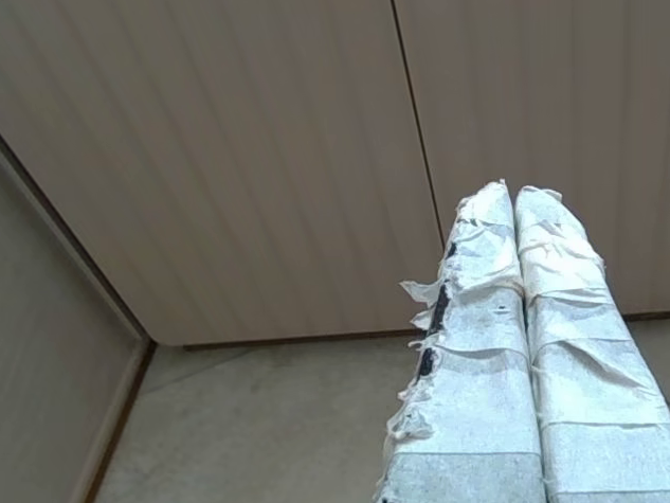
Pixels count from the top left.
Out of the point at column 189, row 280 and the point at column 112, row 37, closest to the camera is the point at column 112, row 37.
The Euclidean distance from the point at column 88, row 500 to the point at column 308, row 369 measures 29.6cm.
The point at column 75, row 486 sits 86.0cm from the camera.
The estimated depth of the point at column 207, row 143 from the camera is 70.2cm.
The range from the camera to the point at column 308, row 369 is 93.2cm.
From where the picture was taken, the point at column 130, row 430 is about 92.6cm away.
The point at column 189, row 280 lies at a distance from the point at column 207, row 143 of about 22.0cm.
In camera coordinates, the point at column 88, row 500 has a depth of 86.5cm.
